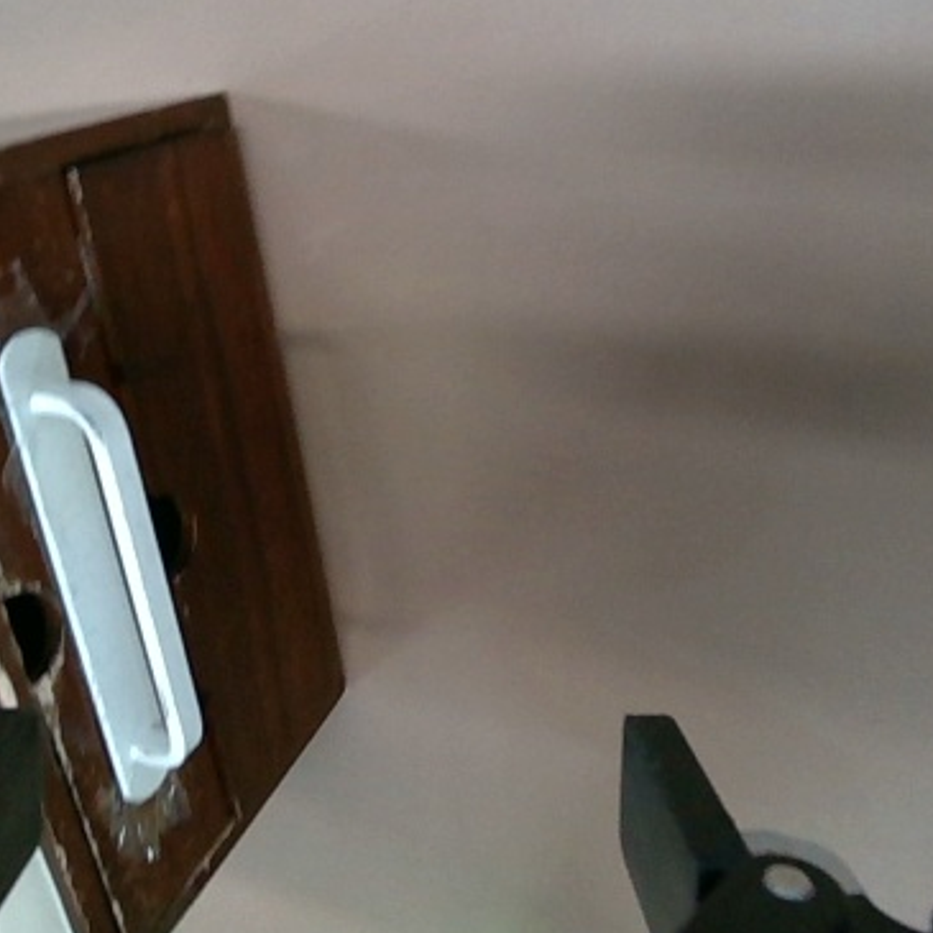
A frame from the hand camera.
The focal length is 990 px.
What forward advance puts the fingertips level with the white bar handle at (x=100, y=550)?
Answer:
220 mm.
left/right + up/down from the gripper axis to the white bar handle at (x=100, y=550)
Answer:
Shift 103 mm to the left and 59 mm down.
